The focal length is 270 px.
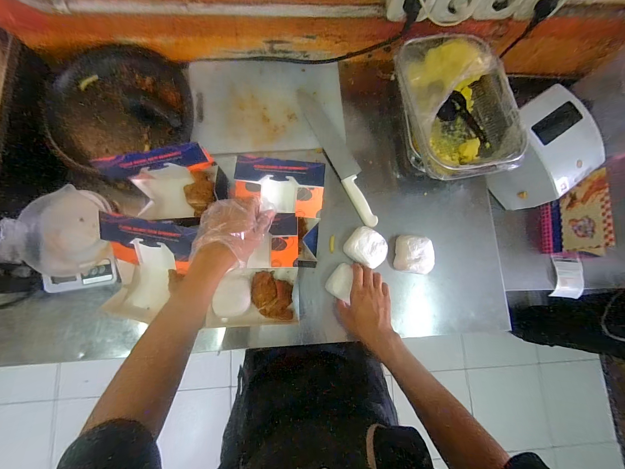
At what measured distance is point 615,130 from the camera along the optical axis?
1.896 ft

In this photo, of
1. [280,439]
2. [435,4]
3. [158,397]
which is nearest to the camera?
[158,397]

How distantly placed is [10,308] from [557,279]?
1214 millimetres

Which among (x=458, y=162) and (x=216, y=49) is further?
(x=216, y=49)

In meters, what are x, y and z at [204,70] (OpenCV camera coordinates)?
(-0.252, -0.382, 0.618)

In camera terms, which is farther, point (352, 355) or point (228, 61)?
point (228, 61)

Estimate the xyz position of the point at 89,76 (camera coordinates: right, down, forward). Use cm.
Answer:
(-46.7, -33.0, 55.7)

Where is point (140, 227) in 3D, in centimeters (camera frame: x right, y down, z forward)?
(-29.4, -1.2, 45.2)

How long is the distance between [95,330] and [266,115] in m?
0.576

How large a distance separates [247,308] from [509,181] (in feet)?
2.234

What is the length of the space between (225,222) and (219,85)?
0.388 meters

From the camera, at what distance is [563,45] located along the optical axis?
0.650 meters

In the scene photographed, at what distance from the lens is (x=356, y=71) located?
2.126 feet

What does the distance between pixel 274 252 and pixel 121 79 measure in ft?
1.624

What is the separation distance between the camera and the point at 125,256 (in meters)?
0.487

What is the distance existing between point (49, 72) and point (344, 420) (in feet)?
2.829

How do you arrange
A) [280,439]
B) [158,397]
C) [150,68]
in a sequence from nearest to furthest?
[158,397], [280,439], [150,68]

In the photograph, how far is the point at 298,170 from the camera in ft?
1.695

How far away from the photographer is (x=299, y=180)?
1.693ft

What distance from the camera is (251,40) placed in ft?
1.911

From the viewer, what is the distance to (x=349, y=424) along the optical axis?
42.7cm

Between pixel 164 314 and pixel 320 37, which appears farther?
pixel 320 37

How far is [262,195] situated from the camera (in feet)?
1.720
